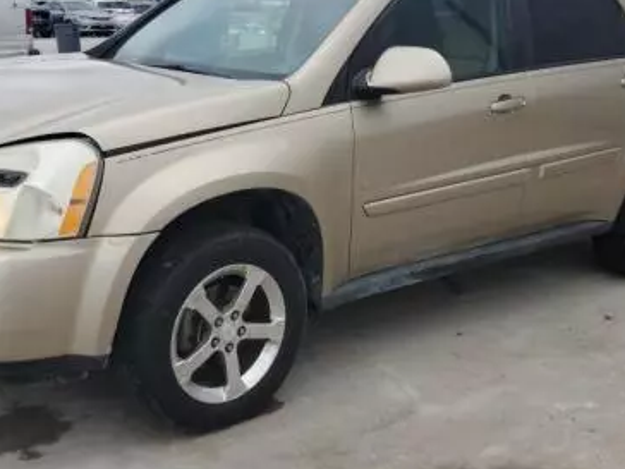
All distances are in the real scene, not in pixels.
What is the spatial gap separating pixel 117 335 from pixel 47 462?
0.51m

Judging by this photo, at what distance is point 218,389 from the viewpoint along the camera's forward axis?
3.52m

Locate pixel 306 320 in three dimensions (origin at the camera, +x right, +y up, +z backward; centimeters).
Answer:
(-2, -33, -374)

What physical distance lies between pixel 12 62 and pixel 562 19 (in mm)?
2614

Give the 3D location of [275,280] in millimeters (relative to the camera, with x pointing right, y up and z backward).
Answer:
(-137, -171, -3561)

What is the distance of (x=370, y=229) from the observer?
12.8 feet

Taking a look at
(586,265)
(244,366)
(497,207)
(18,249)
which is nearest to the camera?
(18,249)

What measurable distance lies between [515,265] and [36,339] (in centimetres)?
340

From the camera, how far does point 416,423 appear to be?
369 centimetres

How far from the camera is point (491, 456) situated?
3.46 metres

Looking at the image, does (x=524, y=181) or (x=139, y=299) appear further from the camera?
(x=524, y=181)

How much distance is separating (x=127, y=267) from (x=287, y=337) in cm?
78

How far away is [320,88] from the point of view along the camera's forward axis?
12.1 ft

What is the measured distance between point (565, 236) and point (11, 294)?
2.94m

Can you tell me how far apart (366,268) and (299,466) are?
0.97 meters

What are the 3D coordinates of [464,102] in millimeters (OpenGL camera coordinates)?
(651, 568, -4188)

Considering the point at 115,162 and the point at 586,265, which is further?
the point at 586,265

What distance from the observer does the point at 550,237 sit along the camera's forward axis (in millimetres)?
4810

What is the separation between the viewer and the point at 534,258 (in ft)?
19.3

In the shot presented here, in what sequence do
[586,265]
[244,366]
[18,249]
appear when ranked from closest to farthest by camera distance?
1. [18,249]
2. [244,366]
3. [586,265]

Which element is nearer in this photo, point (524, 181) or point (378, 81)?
point (378, 81)

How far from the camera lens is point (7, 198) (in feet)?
9.91

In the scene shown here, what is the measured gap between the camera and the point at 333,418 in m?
3.70
